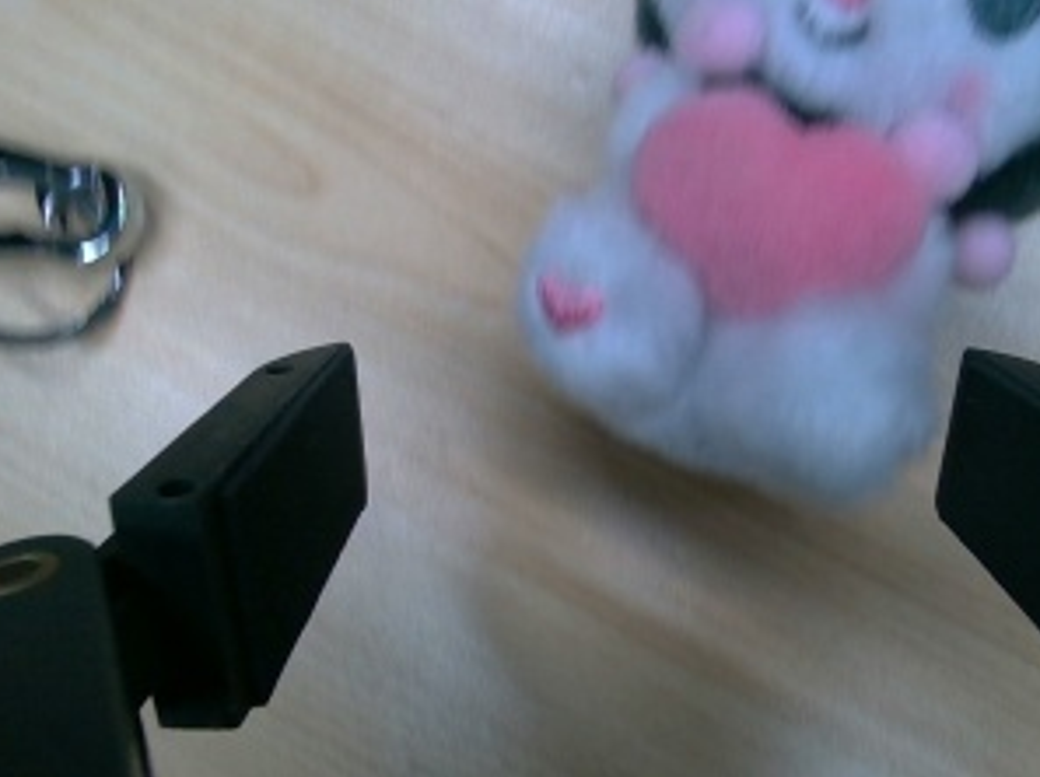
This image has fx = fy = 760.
If the gripper fingers can only open to 0.4 inches, is the pink felt heart too wide to fit between them? Answer yes or no.
yes

From the pink felt heart at (793, 208) to the plush toy at (884, 92): what is the 3D move in camera-relative left/right, up/down and forward/back?
0.5 inches right / 0.6 inches up / 0.3 inches forward

